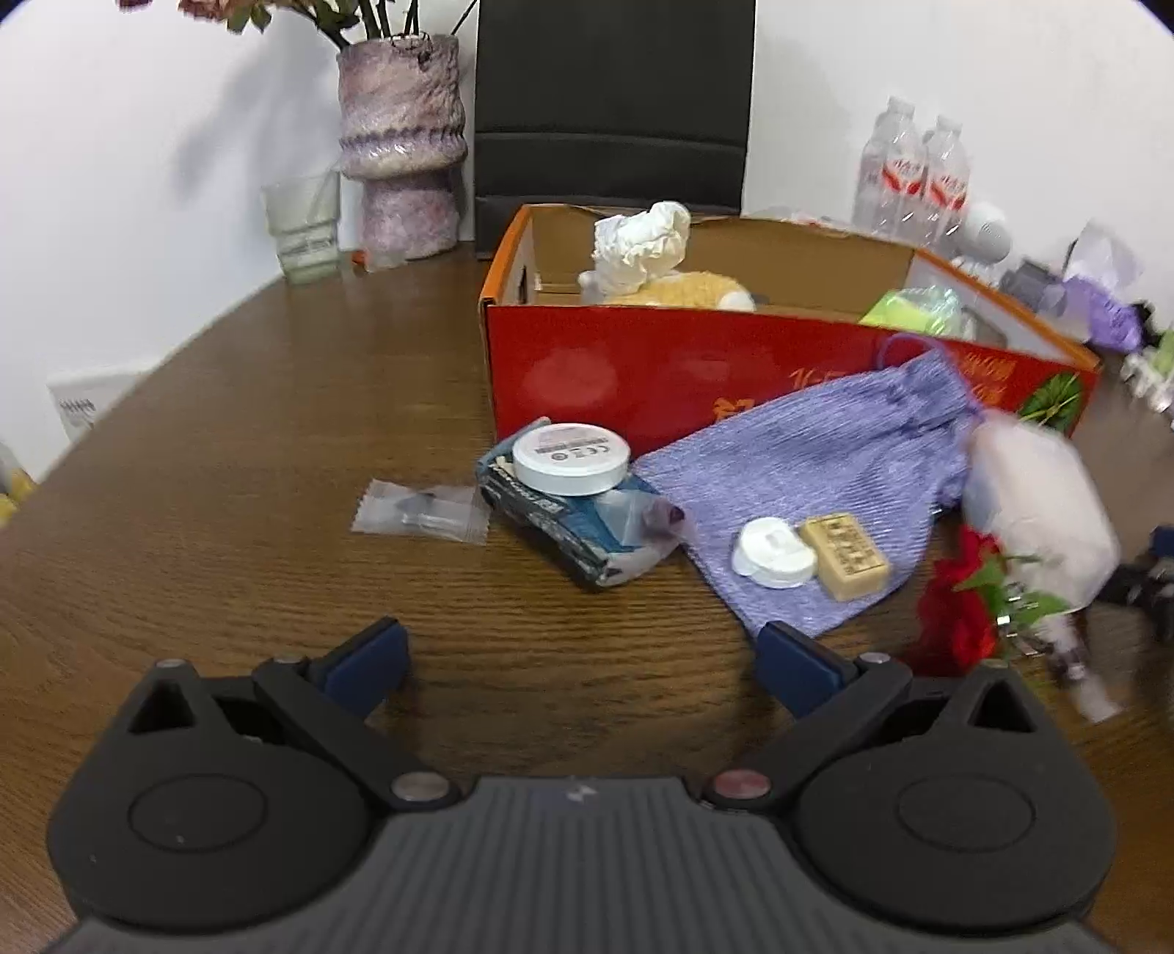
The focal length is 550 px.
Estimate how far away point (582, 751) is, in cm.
13.3
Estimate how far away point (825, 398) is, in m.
0.20
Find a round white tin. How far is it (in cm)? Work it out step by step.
Pixel: (571, 458)
Endpoints: (513, 459), (629, 459)
Size in pixels = 629 − 513 = 116 px
Physical size ≈ 3.9 cm
Depth = focal length × physical size ÷ size in pixels = 550 × 3.9 ÷ 116 = 18.5 cm
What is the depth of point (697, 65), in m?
0.38
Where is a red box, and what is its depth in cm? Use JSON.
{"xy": [661, 368], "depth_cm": 20.1}
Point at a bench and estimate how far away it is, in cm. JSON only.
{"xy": [257, 441], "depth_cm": 24.8}
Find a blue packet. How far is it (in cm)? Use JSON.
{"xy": [566, 514], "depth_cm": 17.3}
